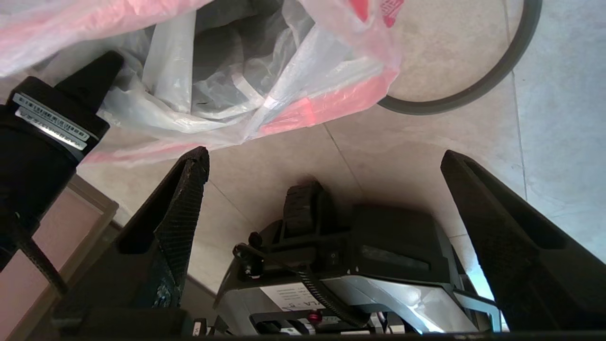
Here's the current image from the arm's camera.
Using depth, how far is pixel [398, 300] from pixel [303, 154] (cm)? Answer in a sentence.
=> The vector from pixel [398, 300] to pixel [303, 154] has a length of 31.2 cm.
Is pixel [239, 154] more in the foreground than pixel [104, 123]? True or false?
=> False.
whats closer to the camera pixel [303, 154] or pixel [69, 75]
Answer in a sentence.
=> Measured from the camera, the closer of pixel [303, 154] and pixel [69, 75] is pixel [69, 75].
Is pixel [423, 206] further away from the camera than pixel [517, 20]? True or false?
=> True.
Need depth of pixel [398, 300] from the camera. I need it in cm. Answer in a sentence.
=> Looking through the camera, pixel [398, 300] is about 46.8 cm away.
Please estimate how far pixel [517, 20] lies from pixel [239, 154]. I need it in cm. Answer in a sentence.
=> In the real scene, pixel [517, 20] and pixel [239, 154] are separated by 51.0 cm, point to point.
